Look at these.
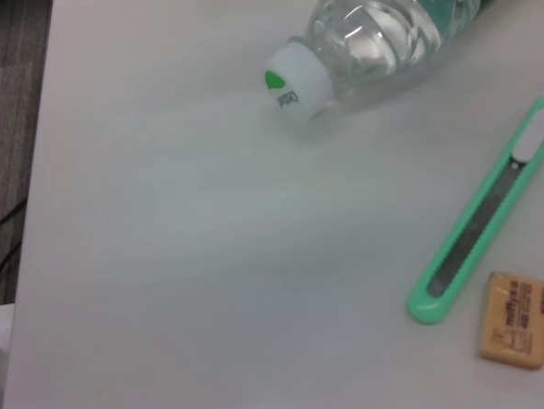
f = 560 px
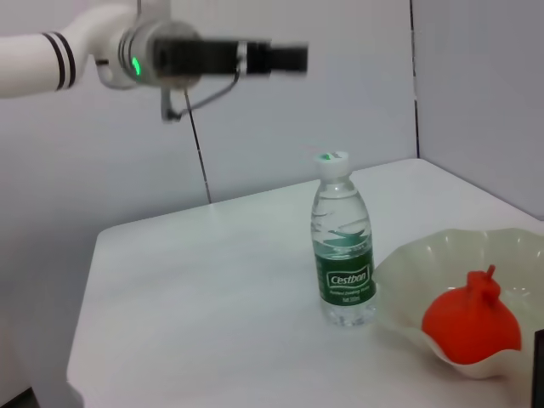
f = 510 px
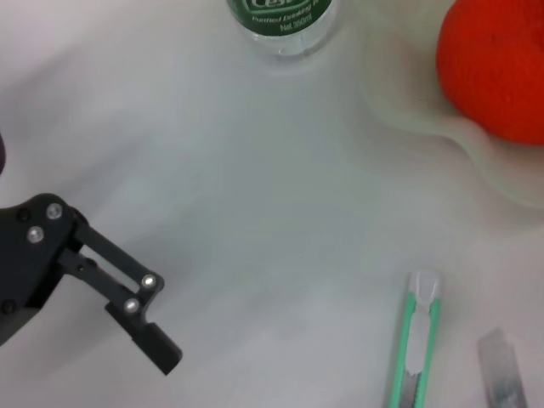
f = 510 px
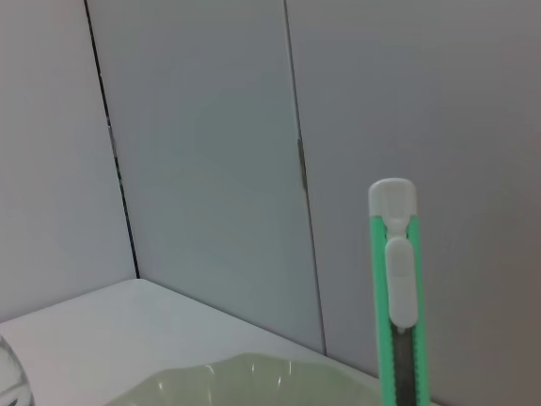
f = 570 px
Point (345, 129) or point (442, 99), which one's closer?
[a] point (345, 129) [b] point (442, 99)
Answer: b
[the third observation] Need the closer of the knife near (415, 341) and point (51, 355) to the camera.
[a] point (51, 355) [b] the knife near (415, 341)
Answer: b
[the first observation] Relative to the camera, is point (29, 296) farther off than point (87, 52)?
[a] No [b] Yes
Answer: a
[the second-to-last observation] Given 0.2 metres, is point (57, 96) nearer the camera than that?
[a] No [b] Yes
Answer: a
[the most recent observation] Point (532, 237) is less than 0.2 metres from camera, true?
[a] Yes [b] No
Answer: b
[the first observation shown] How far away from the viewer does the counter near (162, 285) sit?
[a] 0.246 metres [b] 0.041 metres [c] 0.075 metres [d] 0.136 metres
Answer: a
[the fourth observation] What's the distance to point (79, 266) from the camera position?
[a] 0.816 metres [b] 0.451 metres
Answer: a
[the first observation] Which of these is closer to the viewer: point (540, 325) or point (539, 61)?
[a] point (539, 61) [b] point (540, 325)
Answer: b
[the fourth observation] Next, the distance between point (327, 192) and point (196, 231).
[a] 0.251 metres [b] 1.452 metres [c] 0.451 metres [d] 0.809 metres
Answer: a
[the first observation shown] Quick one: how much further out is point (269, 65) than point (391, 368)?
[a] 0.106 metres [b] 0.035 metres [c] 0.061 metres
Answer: b
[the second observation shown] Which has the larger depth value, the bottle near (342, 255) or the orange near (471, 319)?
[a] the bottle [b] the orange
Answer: a
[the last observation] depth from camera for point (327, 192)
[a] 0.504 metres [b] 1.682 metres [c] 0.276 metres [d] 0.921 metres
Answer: a
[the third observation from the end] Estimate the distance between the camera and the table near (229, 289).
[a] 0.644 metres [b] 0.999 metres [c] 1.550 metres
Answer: a
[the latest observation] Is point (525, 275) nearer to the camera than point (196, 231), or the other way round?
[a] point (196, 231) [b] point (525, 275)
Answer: b
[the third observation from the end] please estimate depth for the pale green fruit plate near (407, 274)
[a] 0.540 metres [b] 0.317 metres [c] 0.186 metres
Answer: a
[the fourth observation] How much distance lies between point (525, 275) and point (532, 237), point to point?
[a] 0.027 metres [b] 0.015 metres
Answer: a
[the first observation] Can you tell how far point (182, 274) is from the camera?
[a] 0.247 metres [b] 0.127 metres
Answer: a
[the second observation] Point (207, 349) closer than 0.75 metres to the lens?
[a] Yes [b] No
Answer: a
